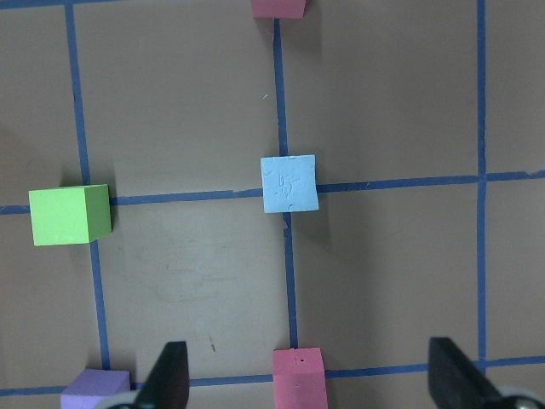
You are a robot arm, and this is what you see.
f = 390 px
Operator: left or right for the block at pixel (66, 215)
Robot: Left, I think.
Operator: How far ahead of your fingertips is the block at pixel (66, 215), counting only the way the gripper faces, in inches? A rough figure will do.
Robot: Around 10 in forward.
